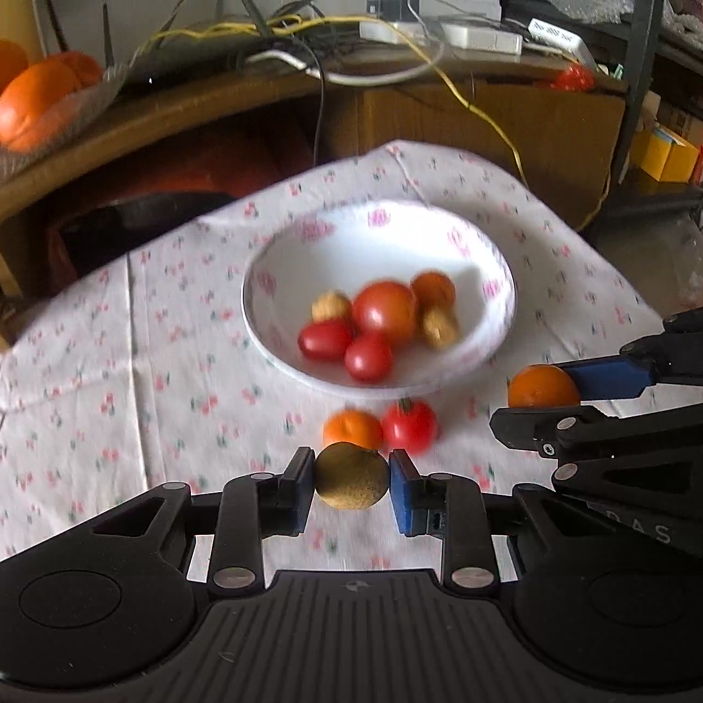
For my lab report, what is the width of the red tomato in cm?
2.8cm
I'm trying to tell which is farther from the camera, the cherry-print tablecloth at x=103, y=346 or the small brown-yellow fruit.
the cherry-print tablecloth
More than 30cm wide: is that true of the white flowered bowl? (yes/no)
no
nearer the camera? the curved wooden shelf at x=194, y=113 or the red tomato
the red tomato
